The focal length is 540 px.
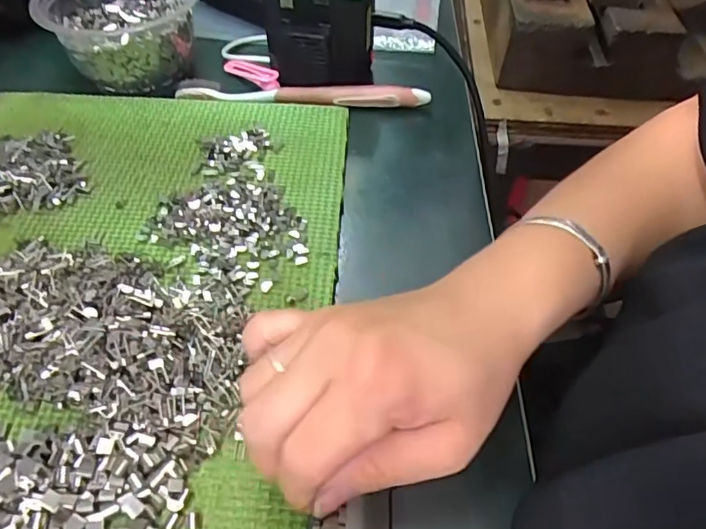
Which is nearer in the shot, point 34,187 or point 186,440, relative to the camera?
point 186,440

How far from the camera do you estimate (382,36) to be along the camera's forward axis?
0.446m

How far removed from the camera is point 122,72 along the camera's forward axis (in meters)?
0.391

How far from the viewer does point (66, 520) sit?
0.687 ft

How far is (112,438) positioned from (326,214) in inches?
6.45

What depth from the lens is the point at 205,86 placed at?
40.5cm

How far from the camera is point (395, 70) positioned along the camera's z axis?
455mm

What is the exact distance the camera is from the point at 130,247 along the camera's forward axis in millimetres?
305

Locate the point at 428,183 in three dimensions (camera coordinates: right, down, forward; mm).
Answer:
(50, -54, 356)

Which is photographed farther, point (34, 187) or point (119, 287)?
point (34, 187)

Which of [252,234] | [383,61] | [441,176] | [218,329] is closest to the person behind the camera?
[218,329]

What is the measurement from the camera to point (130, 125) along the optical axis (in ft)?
1.241

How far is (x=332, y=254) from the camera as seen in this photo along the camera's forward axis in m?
0.306

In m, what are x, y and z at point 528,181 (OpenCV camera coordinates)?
(0.147, -0.070, 0.451)

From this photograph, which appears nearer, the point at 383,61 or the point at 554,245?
the point at 554,245

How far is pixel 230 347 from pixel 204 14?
38.0cm

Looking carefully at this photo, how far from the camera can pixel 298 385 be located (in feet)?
0.626

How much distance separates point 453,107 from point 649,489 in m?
0.324

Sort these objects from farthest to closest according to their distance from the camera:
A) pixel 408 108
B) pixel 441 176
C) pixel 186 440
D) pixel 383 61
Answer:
pixel 383 61, pixel 408 108, pixel 441 176, pixel 186 440

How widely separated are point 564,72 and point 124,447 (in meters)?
0.401

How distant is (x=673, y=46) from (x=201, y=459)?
1.417ft

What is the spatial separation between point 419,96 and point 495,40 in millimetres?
106

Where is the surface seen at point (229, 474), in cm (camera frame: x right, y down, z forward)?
(-5.2, 8.8, 22.8)
